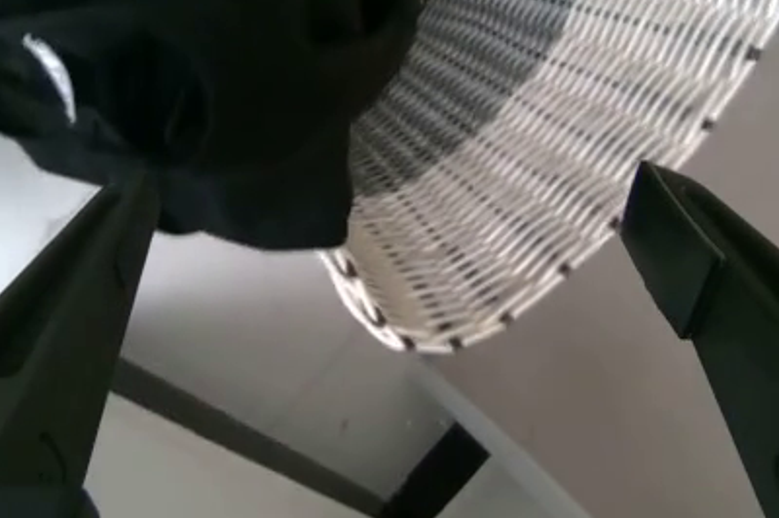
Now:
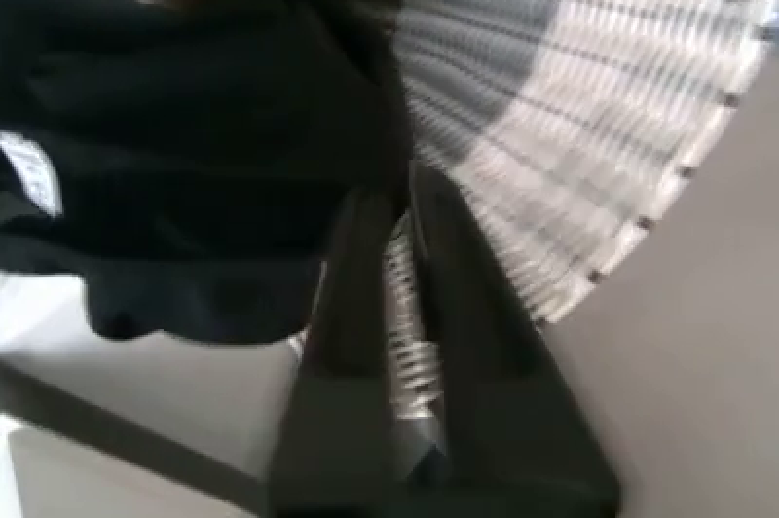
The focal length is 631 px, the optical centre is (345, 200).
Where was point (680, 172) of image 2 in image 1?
[707, 127]
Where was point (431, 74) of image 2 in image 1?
[462, 40]
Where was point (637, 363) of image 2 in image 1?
[661, 343]
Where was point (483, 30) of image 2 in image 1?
out of view
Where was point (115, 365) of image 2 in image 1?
[147, 327]
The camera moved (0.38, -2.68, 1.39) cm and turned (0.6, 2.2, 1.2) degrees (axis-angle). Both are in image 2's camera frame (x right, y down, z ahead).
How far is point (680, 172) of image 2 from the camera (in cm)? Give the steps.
In image 1: (707, 127)
Lens distortion: small
With the camera's turn undone = (707, 127) rotated by (-0.6, -2.2, -1.2) degrees = (674, 128)
Shift in y = 128 - 172 = -44 px
Pixels from centre = 128 - 200 = -72 px
Depth = (focal length × move down - pixels from centre × move ahead) / shift = (631 × (-2.68) - (-72) × 1.39) / (-44) = (-1691.08 - (-100.08)) / (-44) = -1591 / (-44) = 36.2 cm
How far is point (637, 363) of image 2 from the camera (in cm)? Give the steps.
In image 1: (661, 343)
Lens distortion: small
With the camera's turn undone = (661, 343) rotated by (-0.6, -2.2, -1.2) degrees = (635, 341)
Shift in y = 341 - 363 = -22 px
Pixels from centre = 341 - 200 = 141 px
Depth = (focal length × move down - pixels from centre × move ahead) / shift = (631 × (-2.68) - 141 × 1.39) / (-22) = (-1691.08 - 195.99) / (-22) = -1887.07 / (-22) = 85.8 cm
